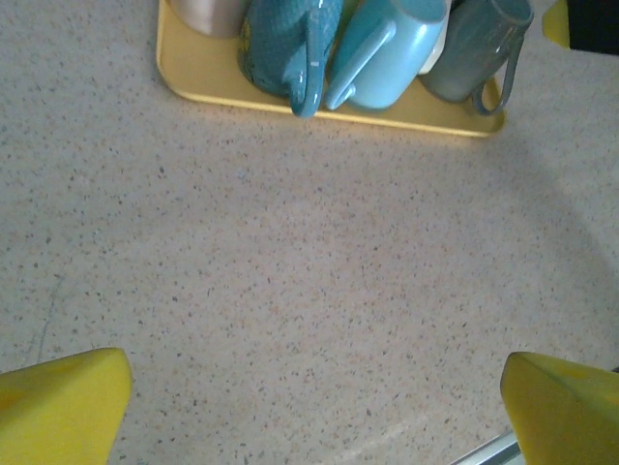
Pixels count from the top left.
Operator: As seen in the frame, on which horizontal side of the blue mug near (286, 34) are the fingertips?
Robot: right
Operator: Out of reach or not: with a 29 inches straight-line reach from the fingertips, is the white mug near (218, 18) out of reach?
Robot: no
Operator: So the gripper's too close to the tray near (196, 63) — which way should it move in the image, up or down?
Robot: down
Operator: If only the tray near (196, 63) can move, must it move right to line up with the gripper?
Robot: yes
